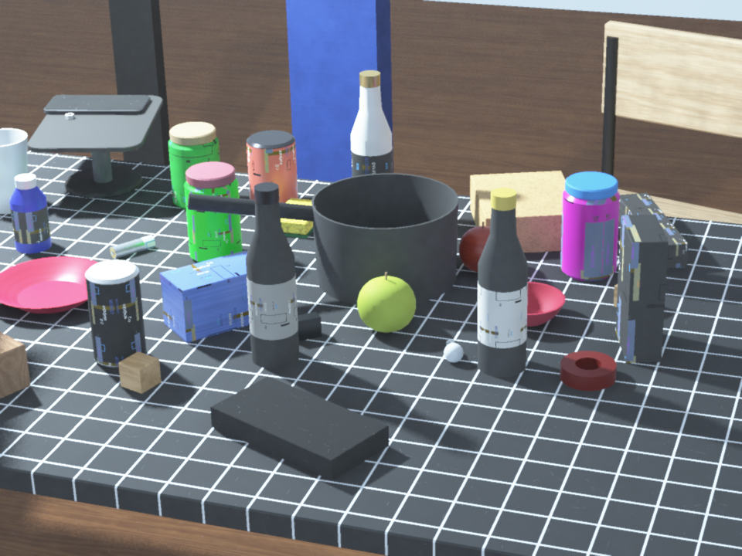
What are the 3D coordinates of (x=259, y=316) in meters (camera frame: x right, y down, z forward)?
(-0.137, 0.047, 1.974)

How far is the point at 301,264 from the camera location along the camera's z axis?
7.487 ft

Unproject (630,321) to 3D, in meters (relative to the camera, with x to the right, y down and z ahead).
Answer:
(0.317, 0.053, 1.966)

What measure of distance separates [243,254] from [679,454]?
657 millimetres

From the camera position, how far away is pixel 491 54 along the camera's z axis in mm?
6175

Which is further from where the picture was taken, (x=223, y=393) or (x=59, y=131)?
(x=59, y=131)

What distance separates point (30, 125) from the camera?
5558mm

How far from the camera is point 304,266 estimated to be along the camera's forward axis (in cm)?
227.5

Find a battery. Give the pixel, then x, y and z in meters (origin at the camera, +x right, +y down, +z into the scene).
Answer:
(132,246), at (-0.343, -0.045, 2.319)

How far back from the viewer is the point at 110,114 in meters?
2.559

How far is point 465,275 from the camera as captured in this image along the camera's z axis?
7.336 ft

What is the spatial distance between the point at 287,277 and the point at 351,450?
278mm

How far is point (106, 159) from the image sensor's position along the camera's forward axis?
2.553 meters

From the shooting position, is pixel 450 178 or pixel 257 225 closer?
pixel 257 225

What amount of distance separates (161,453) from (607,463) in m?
0.500

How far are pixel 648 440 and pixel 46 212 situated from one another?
3.212ft

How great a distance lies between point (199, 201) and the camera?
2.140 m

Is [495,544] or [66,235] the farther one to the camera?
[66,235]
